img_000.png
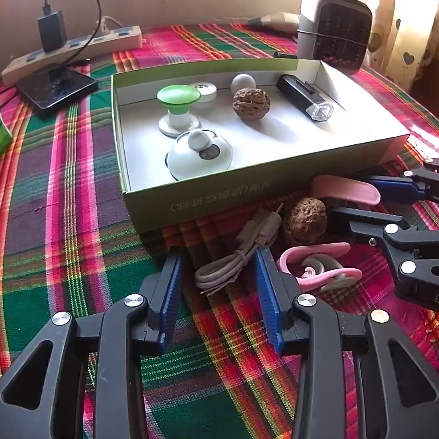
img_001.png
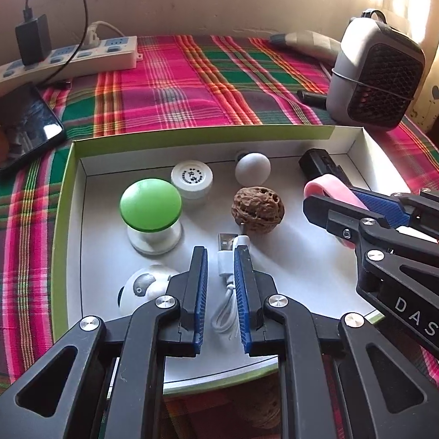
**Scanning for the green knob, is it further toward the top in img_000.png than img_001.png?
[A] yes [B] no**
[A] yes

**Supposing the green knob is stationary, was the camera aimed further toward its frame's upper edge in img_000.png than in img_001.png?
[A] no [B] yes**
[A] no

